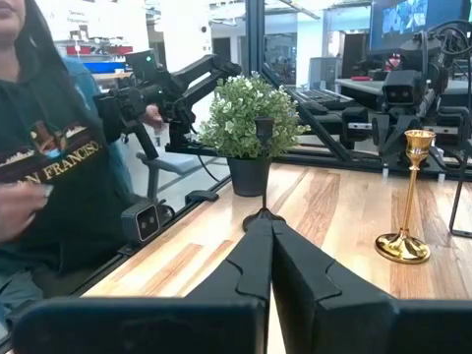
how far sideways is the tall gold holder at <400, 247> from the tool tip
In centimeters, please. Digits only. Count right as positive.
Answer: 19.4
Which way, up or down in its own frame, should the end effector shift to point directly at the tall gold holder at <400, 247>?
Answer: down
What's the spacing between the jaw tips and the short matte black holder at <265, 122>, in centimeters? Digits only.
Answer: 33.9
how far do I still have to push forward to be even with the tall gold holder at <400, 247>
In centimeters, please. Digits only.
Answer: 25.3
